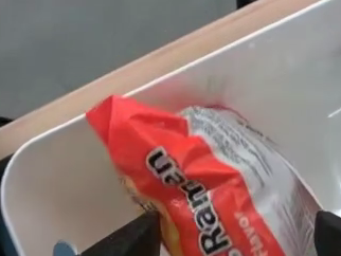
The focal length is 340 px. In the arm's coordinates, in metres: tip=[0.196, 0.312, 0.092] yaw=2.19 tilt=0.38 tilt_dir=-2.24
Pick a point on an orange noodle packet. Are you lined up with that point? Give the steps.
Orange noodle packet: at (230, 236)
Where the gripper would land: (238, 225)
Error right in the picture ≈ -0.002 m
Error up in the picture ≈ -0.001 m
Picture right, in the arm's axes = (cos(yaw), sin(yaw)) = (cos(2.19), sin(2.19)) = (-0.580, 0.814)
Picture up, in the arm's axes = (-sin(yaw), cos(yaw)) = (-0.814, -0.580)
Move = error right × picture right + error up × picture up = -0.002 × (-0.580, 0.814) + (-0.001) × (-0.814, -0.580) = (0.002, -0.001) m
Goal = tip + move = (0.196, 0.312) + (0.002, -0.001) = (0.198, 0.311) m
Length of the move = √(0.002² + (-0.001)²) = 0.002 m
Lined up (within 0.02 m)? 0.002 < 0.02, so yes
